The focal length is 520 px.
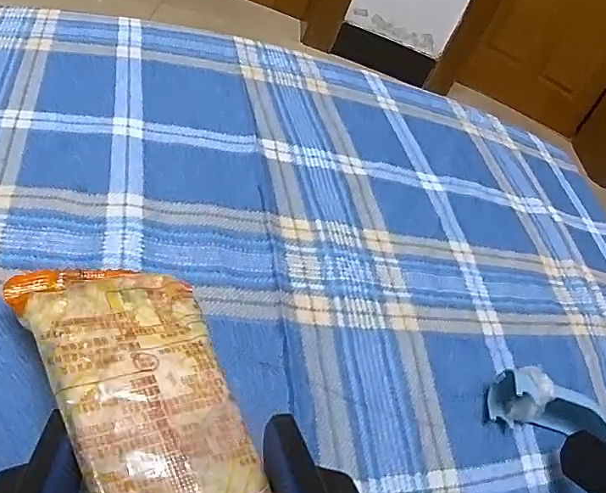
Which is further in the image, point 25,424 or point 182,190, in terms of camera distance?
point 182,190

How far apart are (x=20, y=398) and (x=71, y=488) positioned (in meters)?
0.043

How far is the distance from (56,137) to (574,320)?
25.9cm

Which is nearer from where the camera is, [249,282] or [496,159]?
[249,282]

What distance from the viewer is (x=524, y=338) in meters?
0.218

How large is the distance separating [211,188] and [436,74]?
1.734 m

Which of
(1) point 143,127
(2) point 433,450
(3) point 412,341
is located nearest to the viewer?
(2) point 433,450

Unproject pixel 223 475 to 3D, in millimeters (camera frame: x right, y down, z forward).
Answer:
(-15, 47, 100)

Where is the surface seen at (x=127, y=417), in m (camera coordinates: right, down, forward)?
(-0.036, 0.036, 0.101)

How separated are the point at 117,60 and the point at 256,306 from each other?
6.09 inches

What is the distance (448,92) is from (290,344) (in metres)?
1.921

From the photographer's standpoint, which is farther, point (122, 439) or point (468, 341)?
point (468, 341)

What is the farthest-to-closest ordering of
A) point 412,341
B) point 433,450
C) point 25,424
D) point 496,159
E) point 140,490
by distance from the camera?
1. point 496,159
2. point 412,341
3. point 433,450
4. point 25,424
5. point 140,490

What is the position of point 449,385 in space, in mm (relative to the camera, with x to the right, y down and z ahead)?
(56, 49, 183)

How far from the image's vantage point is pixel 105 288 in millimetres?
125

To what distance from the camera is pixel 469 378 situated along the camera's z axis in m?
0.189

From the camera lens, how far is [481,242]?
0.252m

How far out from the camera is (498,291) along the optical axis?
23.3 cm

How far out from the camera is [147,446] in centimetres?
9.8

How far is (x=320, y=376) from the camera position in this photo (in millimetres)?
164

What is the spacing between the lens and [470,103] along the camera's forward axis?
6.194ft

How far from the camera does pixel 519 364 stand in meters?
0.207

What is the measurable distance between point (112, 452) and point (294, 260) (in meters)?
0.111
